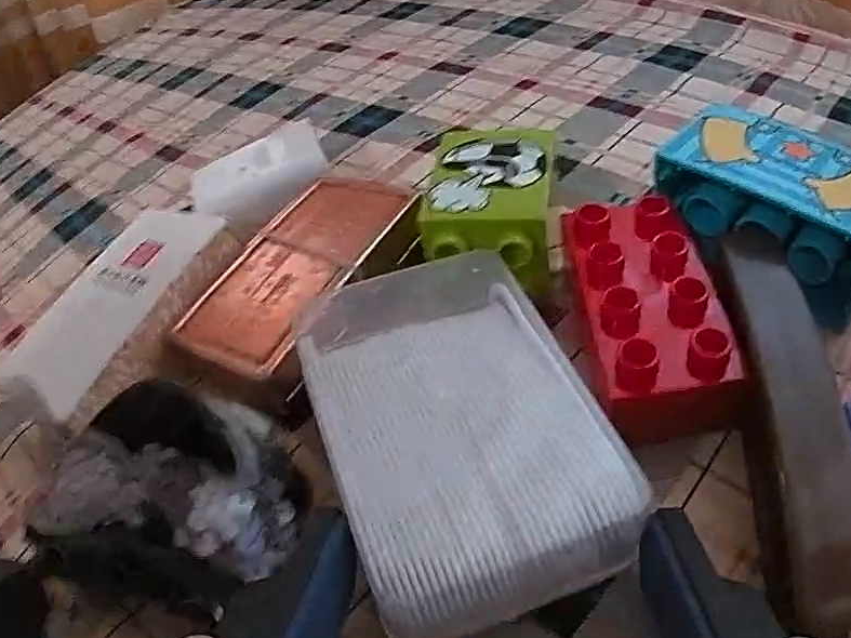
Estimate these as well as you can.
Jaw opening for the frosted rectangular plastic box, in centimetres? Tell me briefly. It measures about 5.2 cm.
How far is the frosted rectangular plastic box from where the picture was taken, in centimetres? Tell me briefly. It's roughly 11.7 cm from the lens.
